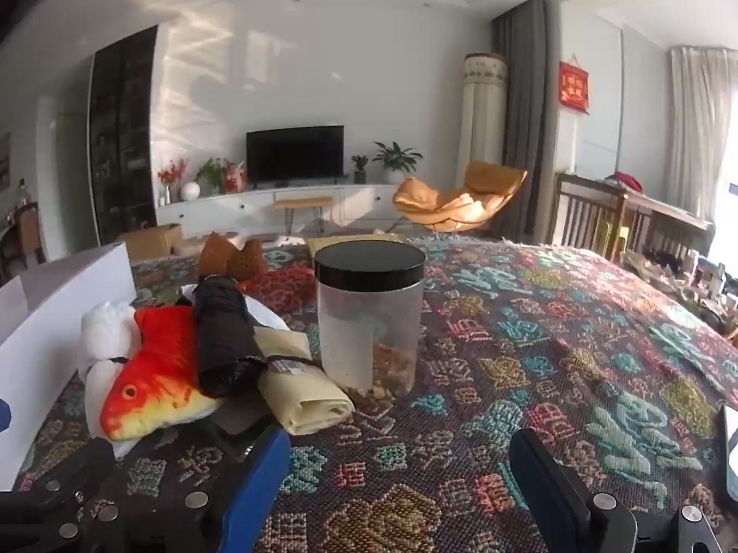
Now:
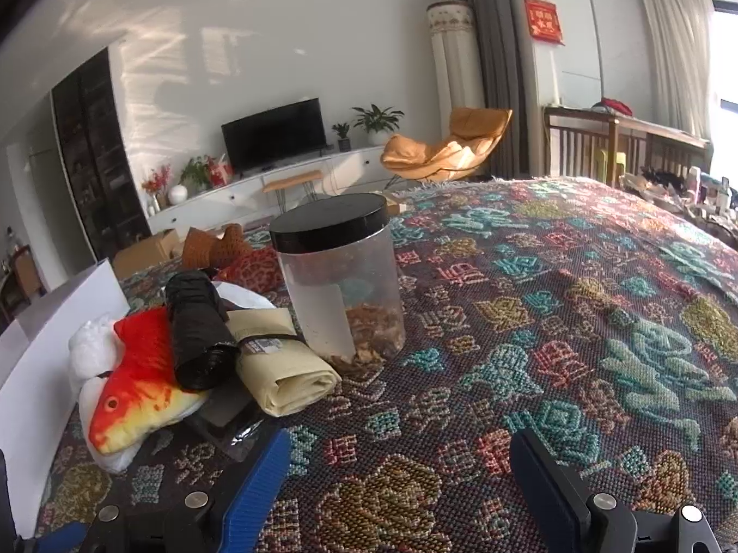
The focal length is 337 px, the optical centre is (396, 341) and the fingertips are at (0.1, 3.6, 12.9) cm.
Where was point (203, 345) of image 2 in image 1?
[235, 355]
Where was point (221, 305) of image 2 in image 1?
[250, 319]
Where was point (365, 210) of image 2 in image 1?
[407, 264]
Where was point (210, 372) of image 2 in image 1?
[234, 381]
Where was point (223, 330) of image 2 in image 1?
[252, 344]
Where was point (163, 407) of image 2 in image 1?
[181, 406]
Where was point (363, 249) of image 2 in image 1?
[398, 297]
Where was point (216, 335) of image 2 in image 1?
[246, 347]
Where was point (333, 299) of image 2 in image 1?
[363, 337]
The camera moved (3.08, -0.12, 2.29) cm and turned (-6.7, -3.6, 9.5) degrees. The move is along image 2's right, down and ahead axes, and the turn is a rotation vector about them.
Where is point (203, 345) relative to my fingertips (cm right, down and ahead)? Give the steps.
In image 1: (235, 355)
Lens distortion: too large to triangulate
Depth by eye ≈ 19.4 cm
Right of the camera ≈ -12.6 cm
Down from the camera ≈ 0.3 cm
Offset = (right, down, depth) − fingertips = (-12.6, 0.3, 19.4) − (0.1, 3.6, 12.9) = (-12.7, -3.3, 6.5) cm
Between the fingers? no
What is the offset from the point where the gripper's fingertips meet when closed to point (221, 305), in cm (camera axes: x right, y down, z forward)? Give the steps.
In image 1: (250, 319)
Lens distortion: too large to triangulate
Depth by eye ≈ 24.1 cm
Right of the camera ≈ -13.9 cm
Down from the camera ≈ -2.9 cm
Offset = (right, down, depth) − fingertips = (-13.9, -2.9, 24.1) − (0.1, 3.6, 12.9) = (-14.0, -6.5, 11.2) cm
Between the fingers? no
